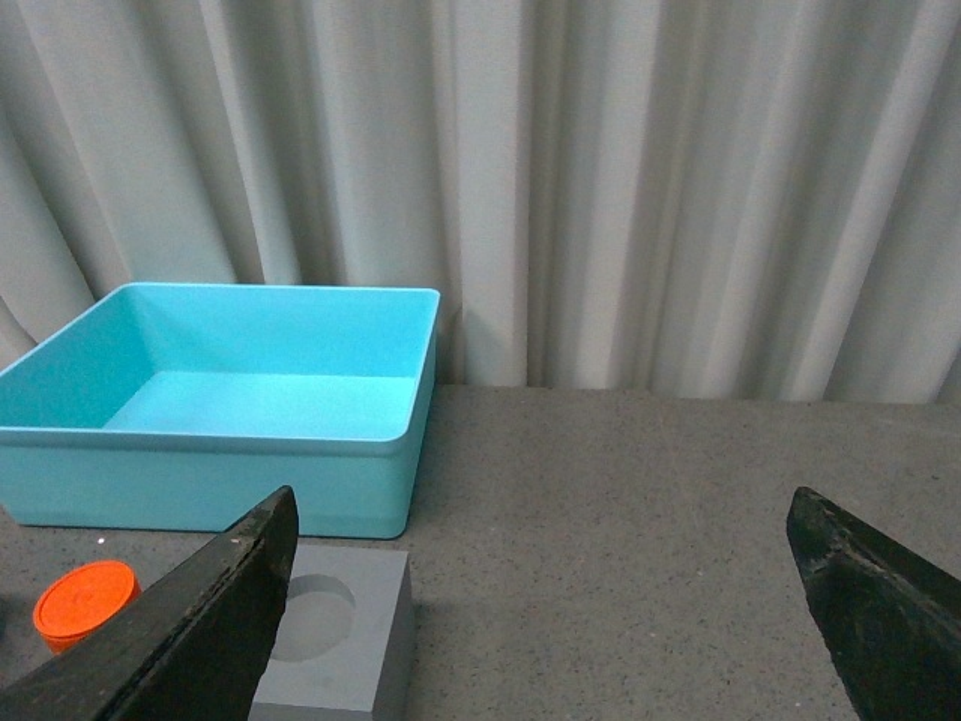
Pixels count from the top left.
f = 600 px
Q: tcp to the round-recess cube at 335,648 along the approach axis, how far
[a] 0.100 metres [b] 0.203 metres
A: [a]
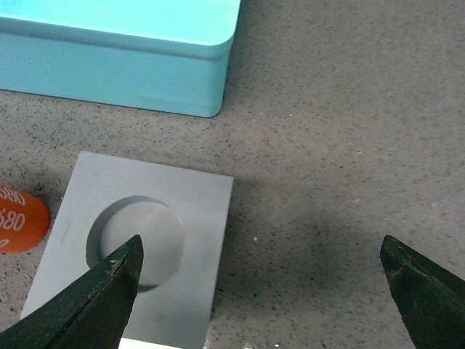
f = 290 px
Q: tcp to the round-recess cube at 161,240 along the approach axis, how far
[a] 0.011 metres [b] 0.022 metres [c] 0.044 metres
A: [c]
